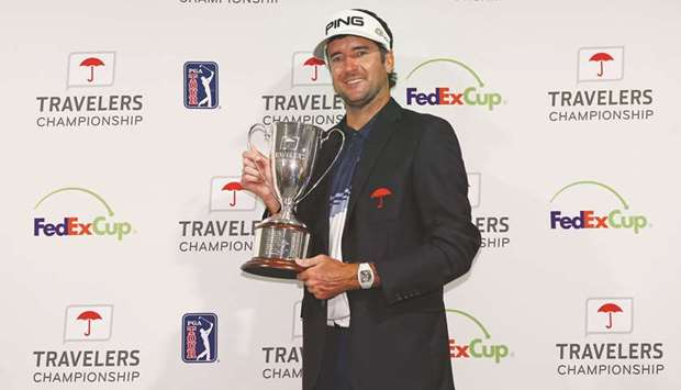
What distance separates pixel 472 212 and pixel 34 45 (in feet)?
6.22

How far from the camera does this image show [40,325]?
3.12 m

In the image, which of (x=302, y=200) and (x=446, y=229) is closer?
(x=446, y=229)

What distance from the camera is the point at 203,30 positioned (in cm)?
323

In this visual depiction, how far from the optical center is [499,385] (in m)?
3.00

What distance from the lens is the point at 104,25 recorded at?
10.7 ft

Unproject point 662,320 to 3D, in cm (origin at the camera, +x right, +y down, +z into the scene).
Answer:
(120, 47, 297)

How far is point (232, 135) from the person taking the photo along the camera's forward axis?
10.4 ft

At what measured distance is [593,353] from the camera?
299cm

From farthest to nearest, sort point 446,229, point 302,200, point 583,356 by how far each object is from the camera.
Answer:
point 583,356 > point 302,200 > point 446,229

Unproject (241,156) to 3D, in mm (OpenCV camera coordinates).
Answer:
(-392, -151, 3148)

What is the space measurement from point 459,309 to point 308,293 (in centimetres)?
104

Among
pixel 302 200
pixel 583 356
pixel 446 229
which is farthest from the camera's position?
pixel 583 356

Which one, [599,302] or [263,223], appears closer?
[263,223]

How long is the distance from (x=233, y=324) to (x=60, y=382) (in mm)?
708

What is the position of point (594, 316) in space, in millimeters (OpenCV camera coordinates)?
(953, 457, 2996)

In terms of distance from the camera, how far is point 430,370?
1.99 metres

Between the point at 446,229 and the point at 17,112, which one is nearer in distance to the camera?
the point at 446,229

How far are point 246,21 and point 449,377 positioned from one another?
177 cm

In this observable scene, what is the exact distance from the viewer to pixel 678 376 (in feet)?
9.71

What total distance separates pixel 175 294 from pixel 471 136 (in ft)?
4.29

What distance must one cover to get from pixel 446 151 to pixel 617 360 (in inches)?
54.0

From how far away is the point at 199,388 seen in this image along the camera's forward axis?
3068 millimetres
